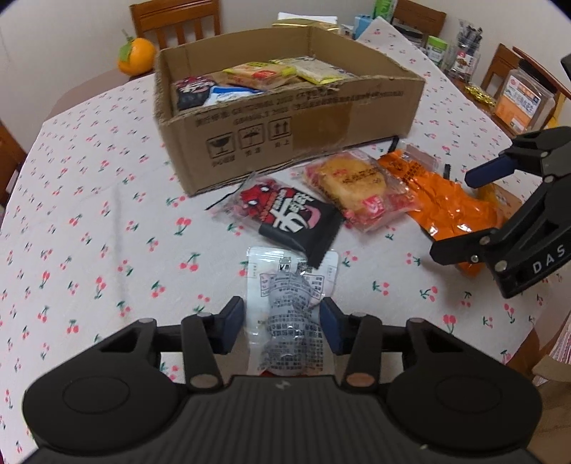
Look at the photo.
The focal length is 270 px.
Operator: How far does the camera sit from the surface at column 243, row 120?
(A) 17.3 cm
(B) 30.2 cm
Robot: A
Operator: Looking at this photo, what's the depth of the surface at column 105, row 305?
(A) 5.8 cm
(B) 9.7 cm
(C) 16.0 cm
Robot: C
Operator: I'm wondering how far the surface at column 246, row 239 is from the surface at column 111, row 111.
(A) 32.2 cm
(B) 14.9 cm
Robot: A
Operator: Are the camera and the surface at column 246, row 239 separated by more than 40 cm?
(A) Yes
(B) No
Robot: B
